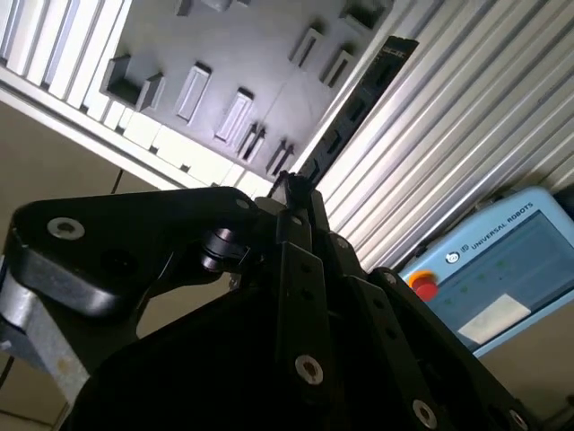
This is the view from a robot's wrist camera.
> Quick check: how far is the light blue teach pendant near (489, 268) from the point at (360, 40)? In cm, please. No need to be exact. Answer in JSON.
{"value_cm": 32}
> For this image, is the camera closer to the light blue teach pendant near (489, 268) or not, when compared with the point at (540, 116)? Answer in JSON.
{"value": false}
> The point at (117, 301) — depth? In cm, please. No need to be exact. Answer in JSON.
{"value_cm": 7}
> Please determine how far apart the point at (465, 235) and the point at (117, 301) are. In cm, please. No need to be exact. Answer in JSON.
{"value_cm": 42}
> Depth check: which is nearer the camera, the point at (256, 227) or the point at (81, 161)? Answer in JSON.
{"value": "point at (256, 227)"}
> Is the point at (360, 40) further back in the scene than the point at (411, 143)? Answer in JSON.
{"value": false}
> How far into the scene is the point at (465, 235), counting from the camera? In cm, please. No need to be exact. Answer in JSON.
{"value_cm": 41}
